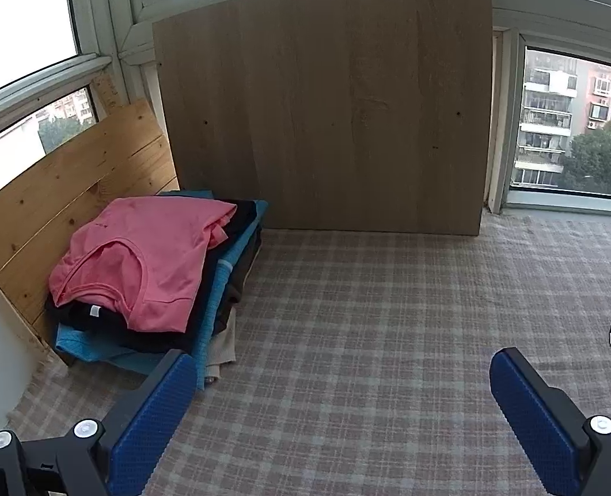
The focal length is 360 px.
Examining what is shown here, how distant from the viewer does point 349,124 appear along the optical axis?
518 millimetres

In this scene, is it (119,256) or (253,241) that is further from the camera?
(253,241)

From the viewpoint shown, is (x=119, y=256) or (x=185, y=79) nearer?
(x=119, y=256)

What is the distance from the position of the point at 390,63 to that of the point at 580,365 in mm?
490

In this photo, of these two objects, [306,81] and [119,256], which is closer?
[119,256]

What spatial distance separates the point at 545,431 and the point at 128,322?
15.37 inches

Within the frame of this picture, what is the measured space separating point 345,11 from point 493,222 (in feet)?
1.449

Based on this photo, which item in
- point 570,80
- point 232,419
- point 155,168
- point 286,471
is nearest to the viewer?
point 286,471

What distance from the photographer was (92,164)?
1.737 feet

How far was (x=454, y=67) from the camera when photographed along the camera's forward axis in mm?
429

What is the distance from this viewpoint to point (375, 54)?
0.452 meters

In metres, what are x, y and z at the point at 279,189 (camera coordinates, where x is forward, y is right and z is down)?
(0.610, -0.047, -0.101)

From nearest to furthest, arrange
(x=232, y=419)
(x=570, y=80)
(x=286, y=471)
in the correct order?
(x=286, y=471), (x=232, y=419), (x=570, y=80)

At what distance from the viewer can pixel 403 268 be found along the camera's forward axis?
20.55 inches

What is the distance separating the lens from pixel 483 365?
0.366 meters

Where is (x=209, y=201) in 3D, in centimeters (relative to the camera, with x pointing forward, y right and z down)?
(48.4, -13.6, -6.5)

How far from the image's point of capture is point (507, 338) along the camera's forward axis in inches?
15.29

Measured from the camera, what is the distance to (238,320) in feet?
1.596

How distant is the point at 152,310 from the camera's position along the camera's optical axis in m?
0.361

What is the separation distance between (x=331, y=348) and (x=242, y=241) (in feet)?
0.619

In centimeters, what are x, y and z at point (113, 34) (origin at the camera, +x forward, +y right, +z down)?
(54.3, -40.2, -42.5)

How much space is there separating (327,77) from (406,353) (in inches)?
15.94

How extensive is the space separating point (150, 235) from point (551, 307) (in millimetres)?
561
